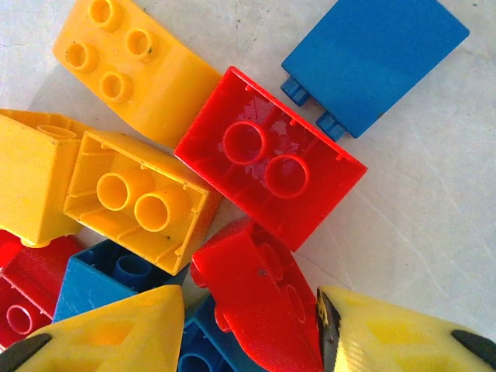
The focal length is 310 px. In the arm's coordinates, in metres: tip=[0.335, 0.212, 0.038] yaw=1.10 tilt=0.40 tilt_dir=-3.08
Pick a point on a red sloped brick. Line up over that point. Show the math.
Red sloped brick: pixel (256, 297)
Where the gripper would land: (249, 301)
Offset right in the image ≈ 0.003 m
Offset up in the image ≈ 0.005 m
Image right, in the arm's axes = (cos(yaw), sin(yaw)) = (cos(1.10), sin(1.10)) = (0.454, 0.891)
Image up, in the arm's axes = (-sin(yaw), cos(yaw)) = (-0.891, 0.454)
Move = offset right * image right + offset up * image up = 0.003 * (0.454, 0.891) + 0.005 * (-0.891, 0.454) = (-0.003, 0.005) m
Target = tip + move = (0.335, 0.212) + (-0.003, 0.005) = (0.332, 0.217) m
Length of the move = sqrt((-0.003)^2 + 0.005^2) = 0.006 m
Lined up already (within 0.02 m)? 0.006 < 0.02, so yes
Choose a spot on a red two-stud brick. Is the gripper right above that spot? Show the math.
Red two-stud brick: pixel (271, 159)
Where the gripper would land: (249, 301)
Offset right in the image ≈ 0.006 m
Offset up in the image ≈ 0.043 m
Image right, in the arm's axes = (cos(yaw), sin(yaw)) = (cos(1.10), sin(1.10)) = (0.454, 0.891)
Image up, in the arm's axes = (-sin(yaw), cos(yaw)) = (-0.891, 0.454)
Move = offset right * image right + offset up * image up = 0.006 * (0.454, 0.891) + 0.043 * (-0.891, 0.454) = (-0.036, 0.025) m
Target = tip + move = (0.335, 0.212) + (-0.036, 0.025) = (0.299, 0.237) m
Length of the move = sqrt((-0.036)^2 + 0.025^2) = 0.044 m
Lined up (within 0.02 m)? 0.044 >= 0.02, so no
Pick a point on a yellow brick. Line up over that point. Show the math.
Yellow brick: pixel (136, 198)
Where the gripper would land: (249, 301)
Offset right in the image ≈ -0.040 m
Offset up in the image ≈ 0.031 m
Image right, in the arm's axes = (cos(yaw), sin(yaw)) = (cos(1.10), sin(1.10)) = (0.454, 0.891)
Image up, in the arm's axes = (-sin(yaw), cos(yaw)) = (-0.891, 0.454)
Move = offset right * image right + offset up * image up = -0.040 * (0.454, 0.891) + 0.031 * (-0.891, 0.454) = (-0.046, -0.022) m
Target = tip + move = (0.335, 0.212) + (-0.046, -0.022) = (0.289, 0.190) m
Length of the move = sqrt((-0.046)^2 + (-0.022)^2) = 0.051 m
Lined up already (within 0.02 m)? 0.051 >= 0.02, so no
